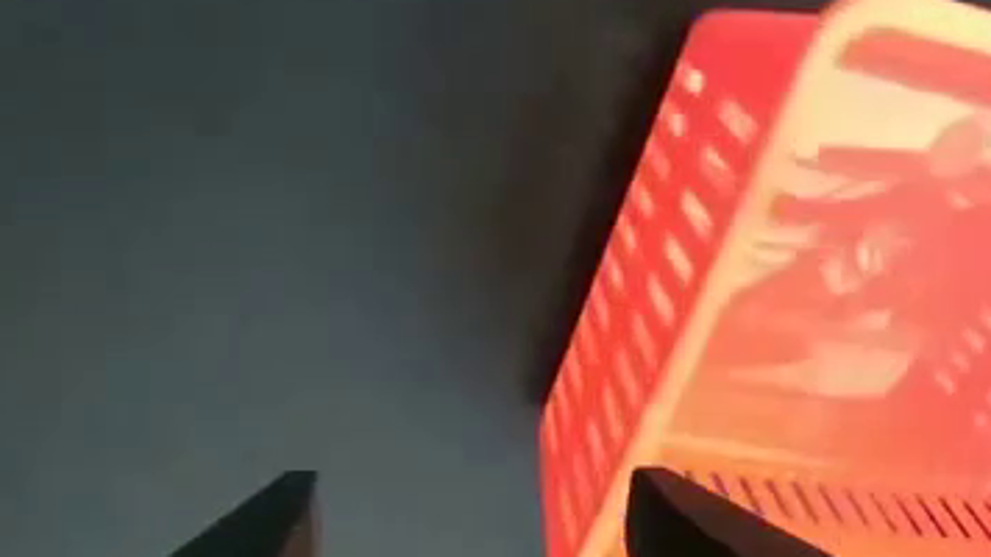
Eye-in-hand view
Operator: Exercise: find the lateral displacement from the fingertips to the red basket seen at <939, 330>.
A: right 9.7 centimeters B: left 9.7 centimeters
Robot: A
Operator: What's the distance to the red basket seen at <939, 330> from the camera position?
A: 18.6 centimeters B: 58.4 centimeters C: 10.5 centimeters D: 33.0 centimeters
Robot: A
